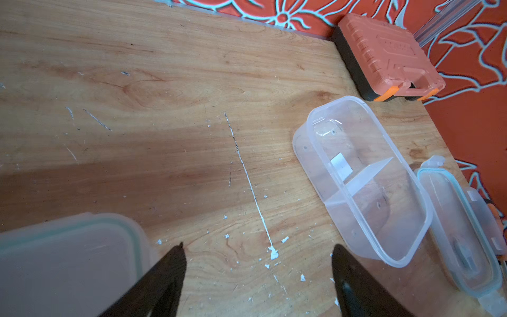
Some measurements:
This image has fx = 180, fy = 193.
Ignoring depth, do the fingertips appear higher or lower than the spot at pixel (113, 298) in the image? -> higher
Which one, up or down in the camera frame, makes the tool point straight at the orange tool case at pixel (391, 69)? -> up
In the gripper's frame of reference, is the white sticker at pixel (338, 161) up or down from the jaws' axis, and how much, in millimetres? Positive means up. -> -56
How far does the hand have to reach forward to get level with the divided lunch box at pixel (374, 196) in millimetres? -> 171
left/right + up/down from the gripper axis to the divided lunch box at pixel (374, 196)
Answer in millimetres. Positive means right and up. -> (196, -105)
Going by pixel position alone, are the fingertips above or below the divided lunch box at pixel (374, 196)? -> below
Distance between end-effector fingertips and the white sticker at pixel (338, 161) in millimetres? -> 245
